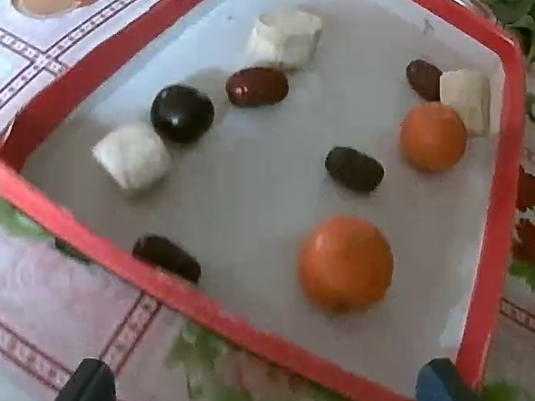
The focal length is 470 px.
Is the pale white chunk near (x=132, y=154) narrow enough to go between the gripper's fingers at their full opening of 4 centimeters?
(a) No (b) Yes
(b) Yes
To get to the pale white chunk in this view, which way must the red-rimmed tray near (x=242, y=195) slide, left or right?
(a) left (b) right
(a) left
